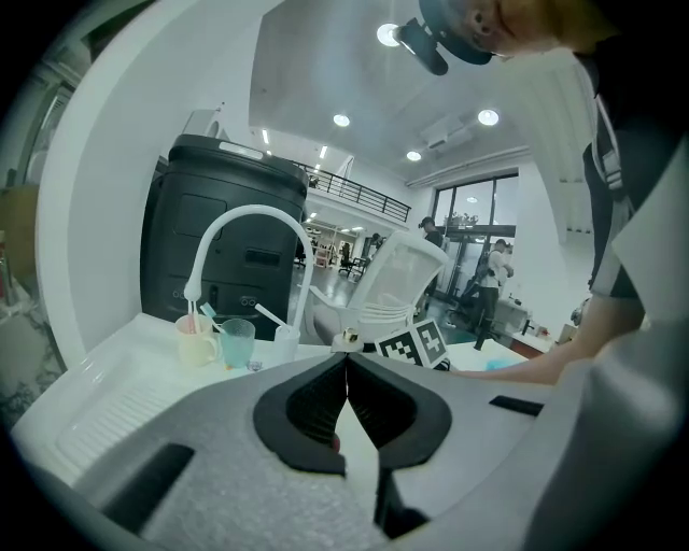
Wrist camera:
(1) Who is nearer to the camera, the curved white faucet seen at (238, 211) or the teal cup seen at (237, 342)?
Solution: the curved white faucet
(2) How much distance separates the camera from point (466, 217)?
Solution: 4.35 m
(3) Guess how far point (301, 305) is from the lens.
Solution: 0.33 m
